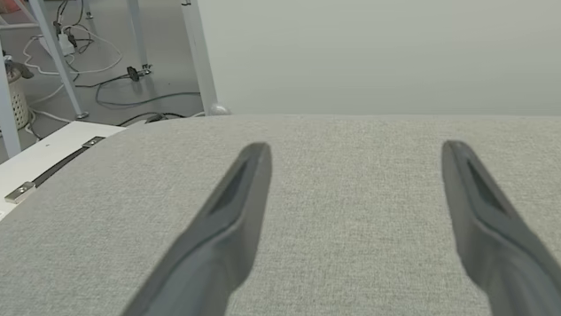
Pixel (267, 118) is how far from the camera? 50.1 cm
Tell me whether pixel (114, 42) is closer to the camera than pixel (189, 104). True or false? false
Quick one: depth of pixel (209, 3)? 69.5 cm
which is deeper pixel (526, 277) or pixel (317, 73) pixel (317, 73)
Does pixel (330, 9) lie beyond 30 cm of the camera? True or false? true
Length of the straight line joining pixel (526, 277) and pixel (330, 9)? 62.6 cm
